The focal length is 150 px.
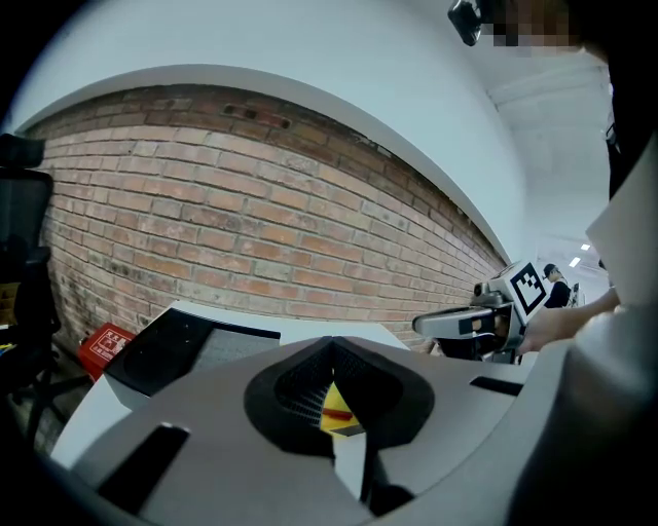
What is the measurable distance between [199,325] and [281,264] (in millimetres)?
281

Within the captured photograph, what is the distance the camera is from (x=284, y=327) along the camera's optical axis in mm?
460

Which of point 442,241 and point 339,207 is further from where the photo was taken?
point 442,241

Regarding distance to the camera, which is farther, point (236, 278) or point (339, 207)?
point (339, 207)

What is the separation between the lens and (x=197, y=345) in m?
0.197

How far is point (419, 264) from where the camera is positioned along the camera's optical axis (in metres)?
0.686

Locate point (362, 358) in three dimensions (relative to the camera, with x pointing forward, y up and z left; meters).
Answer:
(0.068, -0.047, -0.016)

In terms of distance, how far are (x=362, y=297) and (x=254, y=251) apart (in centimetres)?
43.0

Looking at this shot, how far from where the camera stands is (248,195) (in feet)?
1.314

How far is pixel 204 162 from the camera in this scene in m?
0.332

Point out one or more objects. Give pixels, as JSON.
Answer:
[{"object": "box", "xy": [104, 346]}]

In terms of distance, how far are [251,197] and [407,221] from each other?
1.952 ft

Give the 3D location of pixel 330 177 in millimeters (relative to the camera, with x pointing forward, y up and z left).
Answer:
(468, 278, -3)

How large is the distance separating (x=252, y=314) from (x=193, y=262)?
247 millimetres

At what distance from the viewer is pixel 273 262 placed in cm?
46.5

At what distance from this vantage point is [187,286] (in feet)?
1.254

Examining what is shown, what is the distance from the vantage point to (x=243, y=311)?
45.9 centimetres

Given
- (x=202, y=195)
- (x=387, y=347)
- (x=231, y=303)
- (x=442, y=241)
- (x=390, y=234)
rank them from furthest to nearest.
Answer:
(x=442, y=241)
(x=390, y=234)
(x=231, y=303)
(x=202, y=195)
(x=387, y=347)
